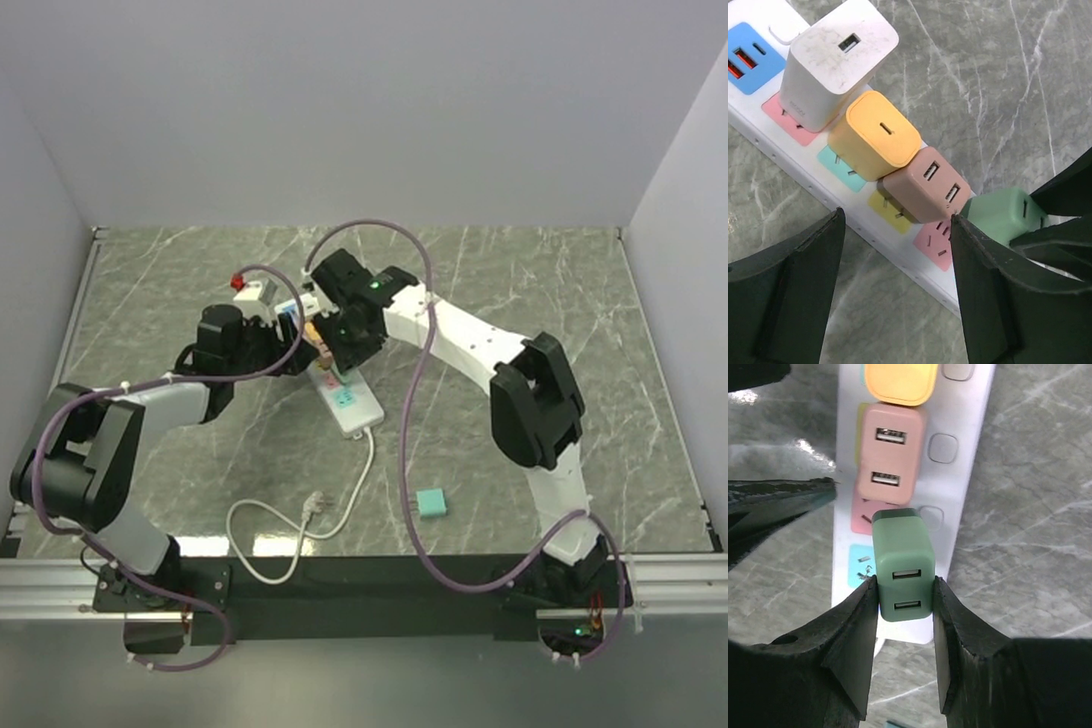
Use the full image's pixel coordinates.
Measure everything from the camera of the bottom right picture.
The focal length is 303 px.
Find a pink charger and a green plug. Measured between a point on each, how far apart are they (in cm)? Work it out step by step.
Pink charger: at (887, 464), depth ≈ 12.7 cm
Green plug: at (904, 565), depth ≈ 12.8 cm
Offset across the image ≈ 4.3 cm
Depth offset = 12.8 - 12.7 = 0.1 cm
Straight-line distance = sqrt(offset across the image^2 + depth offset^2) = sqrt(4.3^2 + 0.1^2) = 4.3 cm
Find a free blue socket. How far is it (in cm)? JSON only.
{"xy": [860, 565], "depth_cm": 20.1}
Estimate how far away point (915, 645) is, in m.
0.271
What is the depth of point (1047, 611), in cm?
24.6
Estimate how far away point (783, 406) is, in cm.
18.9
